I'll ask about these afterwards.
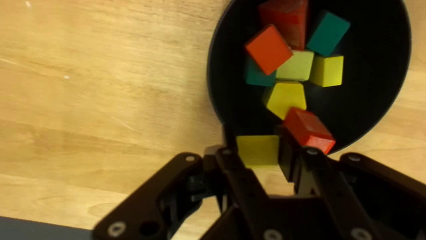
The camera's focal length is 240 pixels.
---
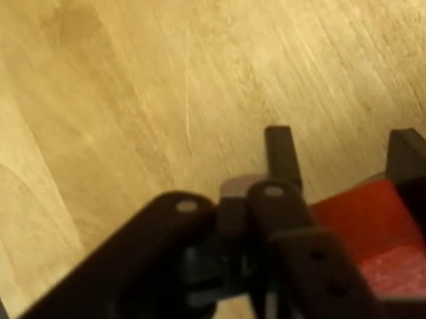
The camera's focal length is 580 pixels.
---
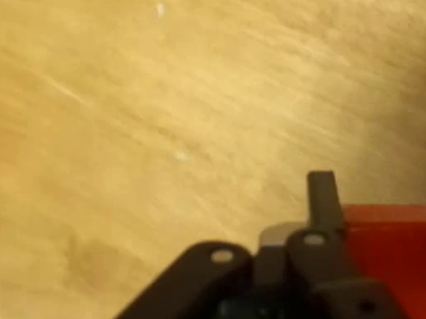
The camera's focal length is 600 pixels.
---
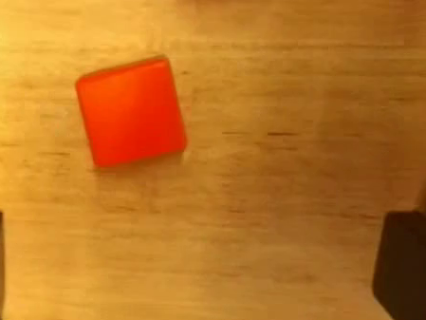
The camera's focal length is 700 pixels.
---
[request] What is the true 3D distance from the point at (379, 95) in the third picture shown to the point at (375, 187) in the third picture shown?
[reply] 0.048 m
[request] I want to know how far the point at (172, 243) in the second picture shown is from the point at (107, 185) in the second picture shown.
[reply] 0.286 m
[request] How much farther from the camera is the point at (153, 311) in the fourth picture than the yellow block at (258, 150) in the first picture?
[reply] 0.159 m
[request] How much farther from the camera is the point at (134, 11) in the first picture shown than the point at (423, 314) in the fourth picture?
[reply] 0.096 m
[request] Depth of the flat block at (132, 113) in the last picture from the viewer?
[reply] 0.272 m
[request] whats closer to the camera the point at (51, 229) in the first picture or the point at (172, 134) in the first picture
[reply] the point at (172, 134) in the first picture
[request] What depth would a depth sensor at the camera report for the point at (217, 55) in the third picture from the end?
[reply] 0.365 m
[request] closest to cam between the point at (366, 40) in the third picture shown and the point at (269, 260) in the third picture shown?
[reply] the point at (269, 260) in the third picture shown
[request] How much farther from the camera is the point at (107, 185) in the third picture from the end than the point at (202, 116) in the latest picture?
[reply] 0.086 m
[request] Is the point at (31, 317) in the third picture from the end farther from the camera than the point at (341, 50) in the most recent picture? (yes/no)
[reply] no
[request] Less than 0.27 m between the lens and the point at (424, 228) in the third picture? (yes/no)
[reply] yes
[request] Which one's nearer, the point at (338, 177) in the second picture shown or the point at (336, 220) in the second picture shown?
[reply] the point at (336, 220) in the second picture shown
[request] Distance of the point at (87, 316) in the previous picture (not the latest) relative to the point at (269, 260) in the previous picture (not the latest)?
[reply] 0.263 m
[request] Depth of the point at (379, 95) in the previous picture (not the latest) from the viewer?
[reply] 0.287 m
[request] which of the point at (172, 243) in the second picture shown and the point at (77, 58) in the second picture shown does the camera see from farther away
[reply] the point at (77, 58) in the second picture shown
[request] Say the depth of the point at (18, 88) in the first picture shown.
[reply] 0.274 m
